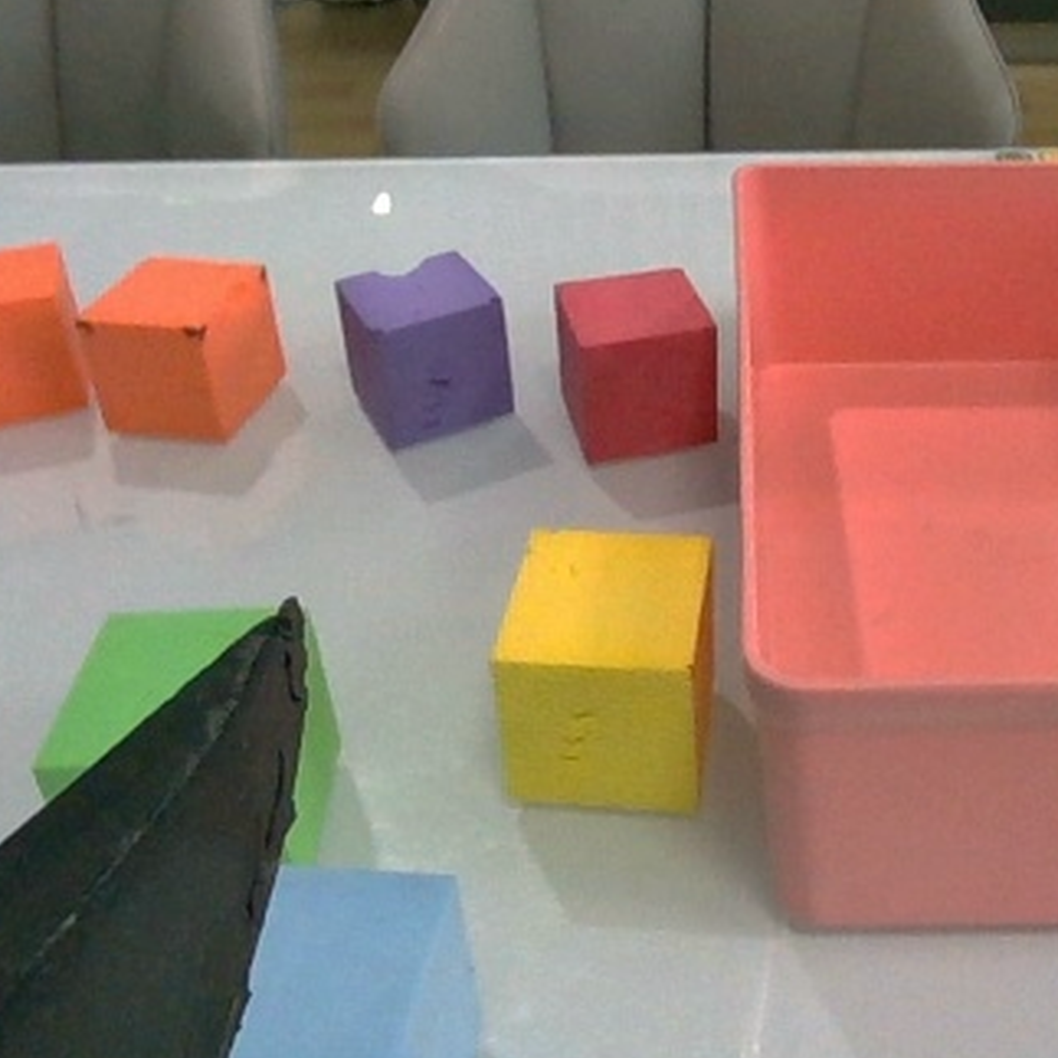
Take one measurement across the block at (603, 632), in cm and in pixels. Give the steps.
Real size ≈ 8.4 cm
Edges: (598, 805), (607, 534)
Size in the image = √((607 − 598)² + (805 − 534)²) = 271 px
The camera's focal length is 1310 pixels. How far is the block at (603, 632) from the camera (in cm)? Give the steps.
Distance from the camera = focal length × real size / size in the image = 1310 × 8.4 / 271 = 40.6 cm
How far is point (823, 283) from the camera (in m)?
0.61
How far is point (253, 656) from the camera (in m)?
0.09
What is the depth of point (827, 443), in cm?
57.8
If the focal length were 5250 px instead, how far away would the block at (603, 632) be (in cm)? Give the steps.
Distance from the camera = focal length × real size / size in the image = 5250 × 8.4 / 271 = 162.7 cm
